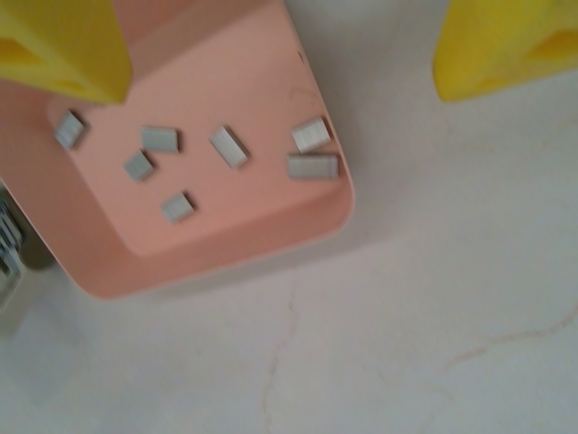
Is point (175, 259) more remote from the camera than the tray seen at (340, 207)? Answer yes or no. Yes.
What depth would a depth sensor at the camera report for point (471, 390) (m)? 0.230
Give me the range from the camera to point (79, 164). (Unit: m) 0.230
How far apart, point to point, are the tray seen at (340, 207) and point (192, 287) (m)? 0.136
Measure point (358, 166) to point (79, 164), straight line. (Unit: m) 0.179
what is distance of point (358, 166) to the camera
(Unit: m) 0.189
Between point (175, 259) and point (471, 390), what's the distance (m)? 0.209
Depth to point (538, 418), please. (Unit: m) 0.226
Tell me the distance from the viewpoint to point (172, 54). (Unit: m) 0.187
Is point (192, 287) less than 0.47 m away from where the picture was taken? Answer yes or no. Yes.
